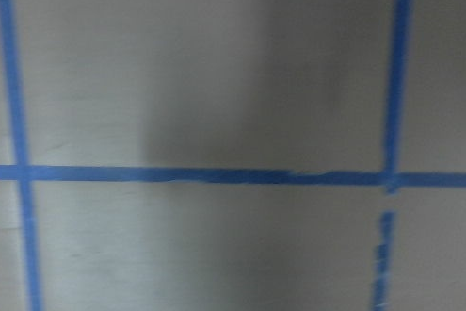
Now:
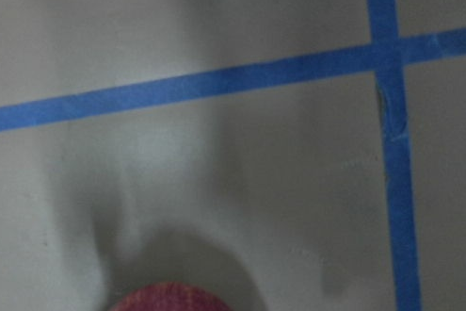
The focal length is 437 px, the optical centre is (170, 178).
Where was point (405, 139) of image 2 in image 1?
[33, 221]
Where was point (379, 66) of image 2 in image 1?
[20, 179]
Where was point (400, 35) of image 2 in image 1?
[32, 164]
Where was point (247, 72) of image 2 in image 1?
out of view
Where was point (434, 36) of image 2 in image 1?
[51, 168]
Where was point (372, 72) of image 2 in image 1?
[16, 181]
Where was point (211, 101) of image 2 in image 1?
out of view
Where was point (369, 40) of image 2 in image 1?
[15, 164]
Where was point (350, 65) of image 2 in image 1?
[4, 175]
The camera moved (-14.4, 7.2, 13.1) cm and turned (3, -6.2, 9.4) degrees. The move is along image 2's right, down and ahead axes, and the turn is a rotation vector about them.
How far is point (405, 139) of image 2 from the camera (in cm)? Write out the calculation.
In image 1: (33, 221)
Lens distortion: small
Corrected for the turn = (33, 221) rotated by (-3, 6.2, -9.4) degrees = (93, 260)
Shift in x = 93 - 405 = -312 px
Pixels from centre = 93 - 170 = -77 px
Depth = (focal length * move right - pixels from centre * move ahead) / shift = (437 * (-14.4) - (-77) * 13.1) / (-312) = (-6292.8 - (-1008.7)) / (-312) = -5284.1 / (-312) = 16.9 cm
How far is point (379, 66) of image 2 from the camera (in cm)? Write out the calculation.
In image 1: (20, 179)
Lens distortion: small
Corrected for the turn = (20, 179) rotated by (-3, 6.2, -9.4) degrees = (75, 221)
Shift in x = 75 - 379 = -304 px
Pixels from centre = 75 - 170 = -95 px
Depth = (focal length * move right - pixels from centre * move ahead) / shift = (437 * (-14.4) - (-95) * 13.1) / (-304) = (-6292.8 - (-1244.5)) / (-304) = -5048.3 / (-304) = 16.6 cm
